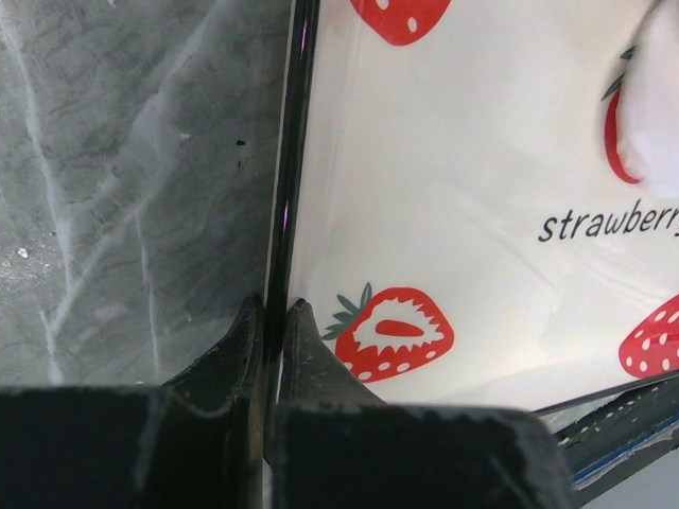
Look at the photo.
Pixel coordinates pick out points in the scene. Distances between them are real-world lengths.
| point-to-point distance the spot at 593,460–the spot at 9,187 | 16.0 in |
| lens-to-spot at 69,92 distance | 4.0 in |
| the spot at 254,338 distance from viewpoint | 4.1 in |
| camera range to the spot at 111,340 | 5.3 in |
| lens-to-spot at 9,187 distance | 4.1 in |
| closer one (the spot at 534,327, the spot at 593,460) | The spot at 534,327 |
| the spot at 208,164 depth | 4.9 in |
